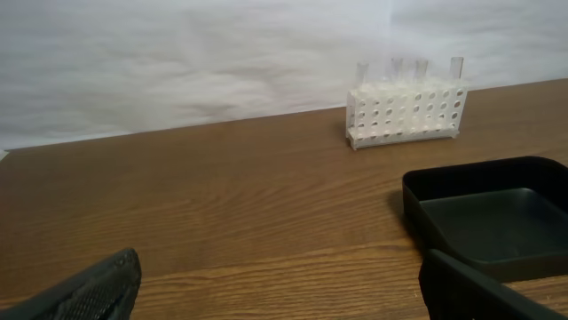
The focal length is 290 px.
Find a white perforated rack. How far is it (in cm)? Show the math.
Location: (403, 110)
Endpoints: (347, 107), (465, 98)
Apparent size = √((465 - 347)² + (107 - 98)²) = 118 px
Physical size ≈ 18.0 cm
Distance from the camera = focal length · physical size / apparent size = 290 · 18.0 / 118 = 44.2 cm
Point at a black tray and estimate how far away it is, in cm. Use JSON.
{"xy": [485, 208], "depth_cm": 33.0}
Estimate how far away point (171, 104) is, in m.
0.600
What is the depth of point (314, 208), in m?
0.363
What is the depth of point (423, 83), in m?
0.453
